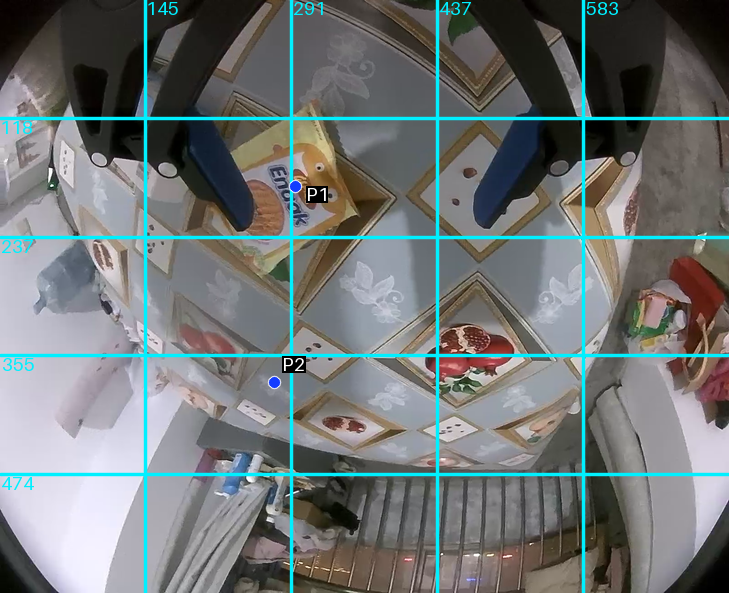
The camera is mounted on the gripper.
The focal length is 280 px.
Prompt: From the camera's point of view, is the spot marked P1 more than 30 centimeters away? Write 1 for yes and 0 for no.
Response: 0

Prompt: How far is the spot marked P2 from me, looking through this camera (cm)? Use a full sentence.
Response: The range from the camera to the spot marked P2 is 32.7 centimeters.

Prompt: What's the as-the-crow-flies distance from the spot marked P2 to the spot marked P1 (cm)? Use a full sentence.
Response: The 3D distance between the spot marked P2 and the spot marked P1 comes to 24.6 centimeters.

